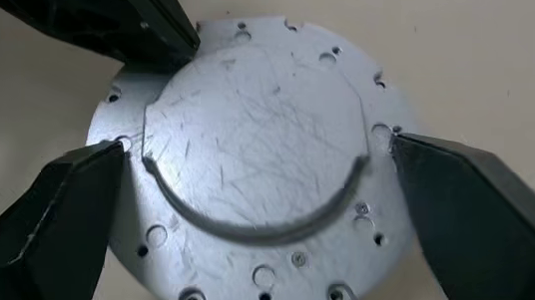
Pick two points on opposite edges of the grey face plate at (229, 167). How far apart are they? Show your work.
Physical size ~ 6.7 cm
Opposite edges: (125, 171), (392, 163)
Size in pixels = sqrt((392 - 125)**2 + (171 - 163)**2) = 267 px
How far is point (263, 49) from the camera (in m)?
0.110
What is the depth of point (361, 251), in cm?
8.7
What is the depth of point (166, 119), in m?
0.101
